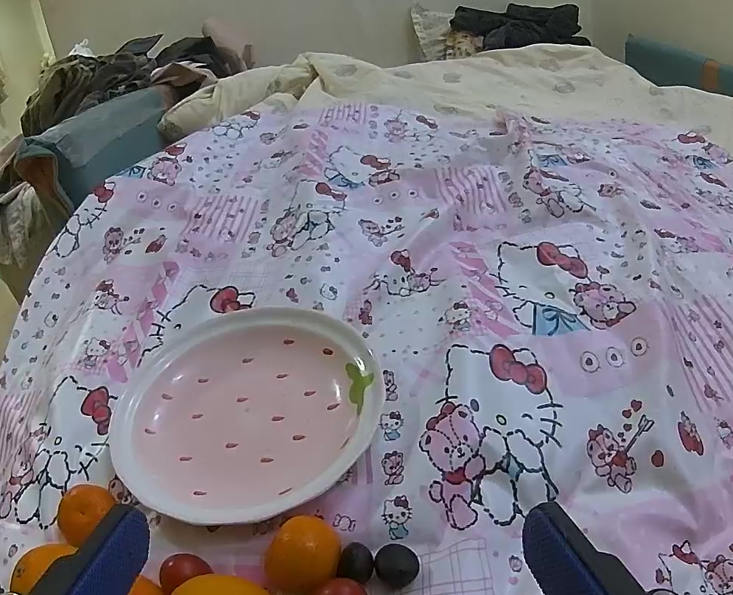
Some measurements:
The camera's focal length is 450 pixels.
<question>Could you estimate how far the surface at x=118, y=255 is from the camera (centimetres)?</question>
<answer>48.9 cm</answer>
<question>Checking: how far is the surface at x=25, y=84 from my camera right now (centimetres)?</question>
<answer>230.2 cm</answer>
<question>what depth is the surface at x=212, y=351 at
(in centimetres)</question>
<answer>36.1 cm</answer>
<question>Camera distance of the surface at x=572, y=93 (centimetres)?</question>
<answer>99.9 cm</answer>
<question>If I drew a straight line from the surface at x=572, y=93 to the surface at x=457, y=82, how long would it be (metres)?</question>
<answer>0.316 m</answer>
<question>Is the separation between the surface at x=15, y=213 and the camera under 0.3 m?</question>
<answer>No</answer>
